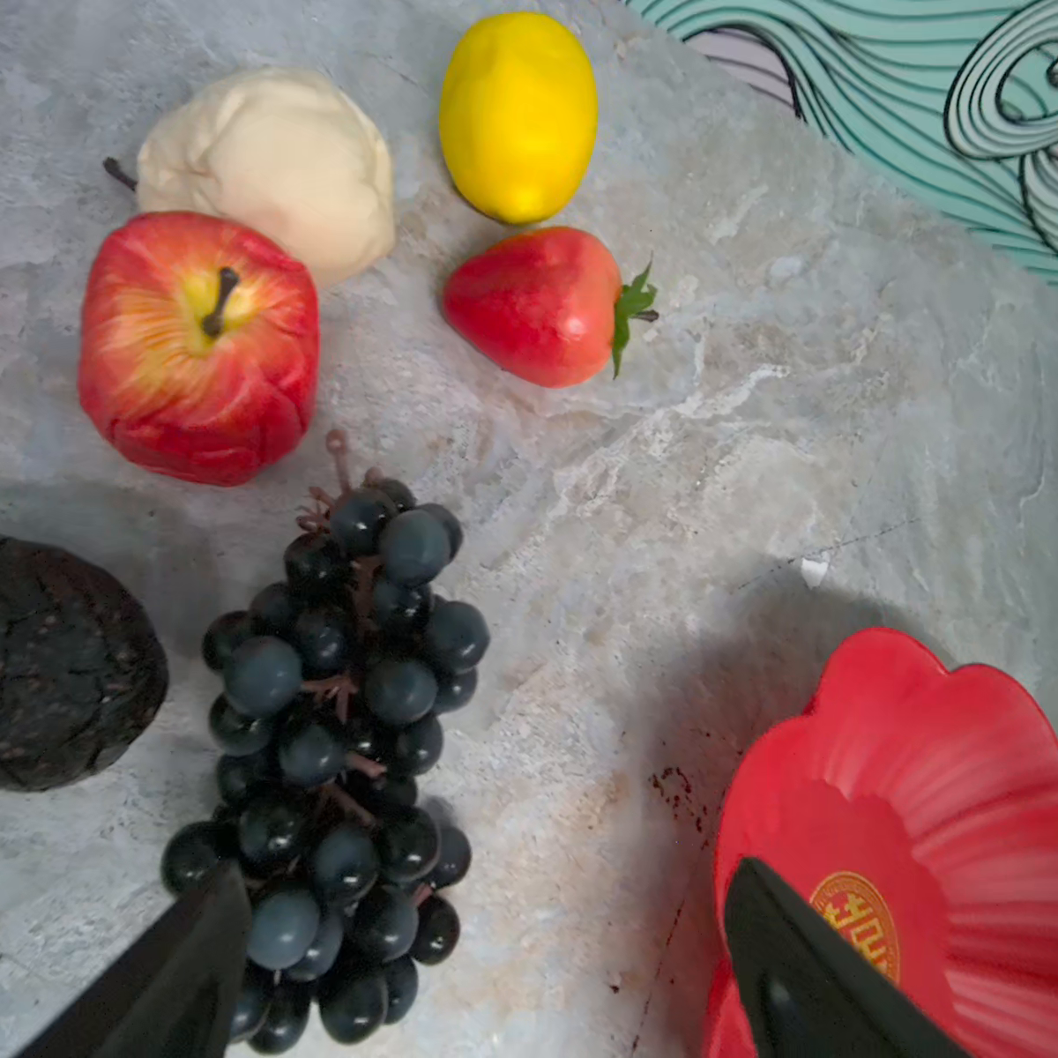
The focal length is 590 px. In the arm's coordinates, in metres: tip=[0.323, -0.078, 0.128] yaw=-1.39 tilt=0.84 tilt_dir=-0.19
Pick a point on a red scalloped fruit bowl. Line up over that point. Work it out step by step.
Red scalloped fruit bowl: pixel (907, 802)
Going straight down, the gripper lands at: (386, 818)
Offset right in the picture ≈ 0.260 m
Offset up in the picture ≈ -0.010 m (measured in the arm's xy plane; from this camera angle, the point appears above the landing spot)
Picture right, in the arm's axes = (cos(yaw), sin(yaw)) = (cos(-1.39), sin(-1.39)) = (0.180, -0.984)
Picture up, in the arm's axes = (-sin(yaw), cos(yaw)) = (0.984, 0.180)
Move = offset right × picture right + offset up × picture up = 0.260 × (0.180, -0.984) + (-0.010) × (0.984, 0.180) = (0.037, -0.258) m
Target = tip + move = (0.323, -0.078) + (0.037, -0.258) = (0.360, -0.336) m
Length of the move = √(0.037² + (-0.258)²) = 0.261 m
Lined up before moving (within 0.02 m)? 0.261 ≥ 0.02, so no
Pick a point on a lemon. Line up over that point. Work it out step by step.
Lemon: pixel (519, 93)
Going straight down, the gripper lands at: (386, 818)
Offset right in the picture ≈ 0.038 m
Offset up in the picture ≈ 0.248 m
Picture right, in the arm's axes = (cos(yaw), sin(yaw)) = (cos(-1.39), sin(-1.39)) = (0.180, -0.984)
Picture up, in the arm's axes = (-sin(yaw), cos(yaw)) = (0.984, 0.180)
Move = offset right × picture right + offset up × picture up = 0.038 × (0.180, -0.984) + 0.248 × (0.984, 0.180) = (0.251, 0.007) m
Target = tip + move = (0.323, -0.078) + (0.251, 0.007) = (0.574, -0.071) m
Length of the move = √(0.251² + 0.007²) = 0.251 m
Lined up before moving (within 0.02 m)? 0.251 ≥ 0.02, so no
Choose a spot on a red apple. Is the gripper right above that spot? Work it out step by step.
Red apple: pixel (196, 383)
Going straight down, the gripper lands at: (386, 818)
Offset right in the picture ≈ -0.059 m
Offset up in the picture ≈ 0.101 m
Picture right, in the arm's axes = (cos(yaw), sin(yaw)) = (cos(-1.39), sin(-1.39)) = (0.180, -0.984)
Picture up, in the arm's axes = (-sin(yaw), cos(yaw)) = (0.984, 0.180)
Move = offset right × picture right + offset up × picture up = -0.059 × (0.180, -0.984) + 0.101 × (0.984, 0.180) = (0.089, 0.076) m
Target = tip + move = (0.323, -0.078) + (0.089, 0.076) = (0.412, -0.002) m
Length of the move = √(0.089² + 0.076²) = 0.117 m
Lined up (within 0.02 m)? 0.117 ≥ 0.02, so no
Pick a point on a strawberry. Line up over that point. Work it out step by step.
Strawberry: pixel (537, 299)
Going straight down, the gripper lands at: (386, 818)
Offset right in the picture ≈ 0.051 m
Offset up in the picture ≈ 0.172 m
Picture right, in the arm's axes = (cos(yaw), sin(yaw)) = (cos(-1.39), sin(-1.39)) = (0.180, -0.984)
Picture up, in the arm's axes = (-sin(yaw), cos(yaw)) = (0.984, 0.180)
Move = offset right × picture right + offset up × picture up = 0.051 × (0.180, -0.984) + 0.172 × (0.984, 0.180) = (0.178, -0.019) m
Target = tip + move = (0.323, -0.078) + (0.178, -0.019) = (0.501, -0.097) m
Length of the move = √(0.178² + (-0.019)²) = 0.179 m
Lined up before moving (within 0.02 m)? 0.179 ≥ 0.02, so no
